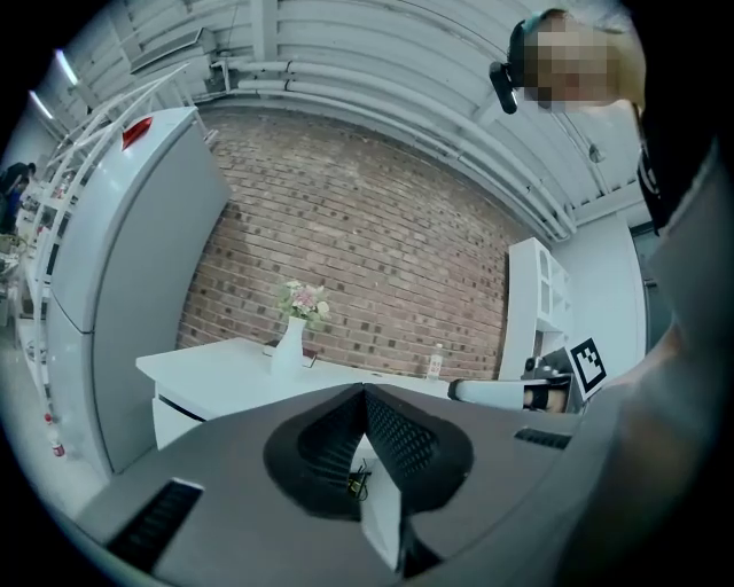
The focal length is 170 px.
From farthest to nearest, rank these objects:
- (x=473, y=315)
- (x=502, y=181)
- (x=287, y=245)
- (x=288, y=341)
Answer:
(x=502, y=181) > (x=473, y=315) > (x=287, y=245) > (x=288, y=341)

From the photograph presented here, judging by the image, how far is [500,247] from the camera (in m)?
1.363

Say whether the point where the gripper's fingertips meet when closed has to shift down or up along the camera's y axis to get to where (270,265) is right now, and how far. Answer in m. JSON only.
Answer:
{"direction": "up", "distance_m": 0.191}

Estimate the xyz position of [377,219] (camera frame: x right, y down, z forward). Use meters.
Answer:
(0.068, -0.458, 1.062)

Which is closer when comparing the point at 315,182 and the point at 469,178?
the point at 315,182

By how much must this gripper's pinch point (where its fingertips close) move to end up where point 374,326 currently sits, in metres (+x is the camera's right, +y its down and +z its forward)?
(0.032, 0.147, 0.852)

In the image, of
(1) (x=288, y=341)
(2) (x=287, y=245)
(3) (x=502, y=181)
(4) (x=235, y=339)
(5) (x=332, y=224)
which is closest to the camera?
(1) (x=288, y=341)

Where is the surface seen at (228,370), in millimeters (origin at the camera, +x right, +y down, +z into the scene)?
(-409, 237, 403)

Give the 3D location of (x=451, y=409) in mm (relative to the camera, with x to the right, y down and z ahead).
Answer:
(39, 56, 67)

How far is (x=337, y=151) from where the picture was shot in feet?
3.512

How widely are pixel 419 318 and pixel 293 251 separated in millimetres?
840

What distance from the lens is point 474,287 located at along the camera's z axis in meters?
1.195

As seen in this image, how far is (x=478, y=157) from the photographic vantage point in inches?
44.68

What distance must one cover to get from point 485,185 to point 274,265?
6.898 ft

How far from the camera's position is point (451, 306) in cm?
111.5

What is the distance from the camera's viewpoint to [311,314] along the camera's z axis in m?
0.533

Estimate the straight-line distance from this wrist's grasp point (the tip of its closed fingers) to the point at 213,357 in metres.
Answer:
0.635

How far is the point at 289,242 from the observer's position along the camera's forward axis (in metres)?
0.905

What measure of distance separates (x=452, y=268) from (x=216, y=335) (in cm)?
152.9

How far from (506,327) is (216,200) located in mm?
2237

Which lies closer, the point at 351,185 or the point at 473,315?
the point at 351,185

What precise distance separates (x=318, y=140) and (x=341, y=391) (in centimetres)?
158.2

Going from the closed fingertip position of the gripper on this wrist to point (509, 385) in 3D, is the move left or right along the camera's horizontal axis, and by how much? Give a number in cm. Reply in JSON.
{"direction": "right", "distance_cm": 13.9}

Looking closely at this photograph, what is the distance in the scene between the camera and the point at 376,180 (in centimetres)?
111.0

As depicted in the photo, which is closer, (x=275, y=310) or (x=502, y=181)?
(x=275, y=310)

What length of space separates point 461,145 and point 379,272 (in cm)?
133.4

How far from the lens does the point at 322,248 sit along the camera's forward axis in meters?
0.949
